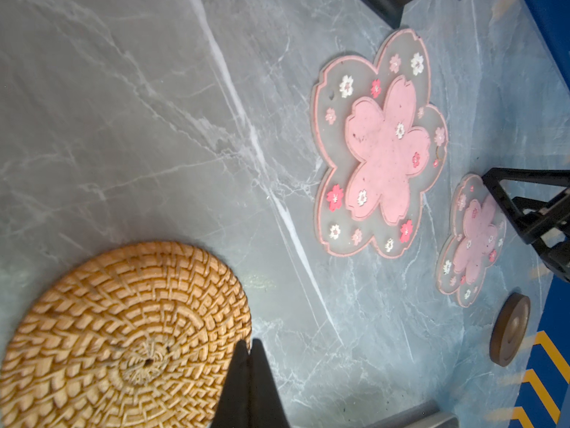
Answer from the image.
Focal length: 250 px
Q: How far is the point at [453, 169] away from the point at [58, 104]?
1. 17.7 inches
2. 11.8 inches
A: 2. 11.8 inches
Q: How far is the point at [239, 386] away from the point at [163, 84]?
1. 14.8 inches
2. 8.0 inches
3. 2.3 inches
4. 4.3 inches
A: 4. 4.3 inches
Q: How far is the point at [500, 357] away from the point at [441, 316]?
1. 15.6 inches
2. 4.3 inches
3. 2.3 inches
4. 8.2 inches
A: 4. 8.2 inches
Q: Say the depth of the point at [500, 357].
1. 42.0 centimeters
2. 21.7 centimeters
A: 1. 42.0 centimeters
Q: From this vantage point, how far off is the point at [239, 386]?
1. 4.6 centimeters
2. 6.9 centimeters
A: 2. 6.9 centimeters
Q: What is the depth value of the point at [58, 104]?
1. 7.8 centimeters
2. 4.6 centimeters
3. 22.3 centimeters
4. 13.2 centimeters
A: 1. 7.8 centimeters
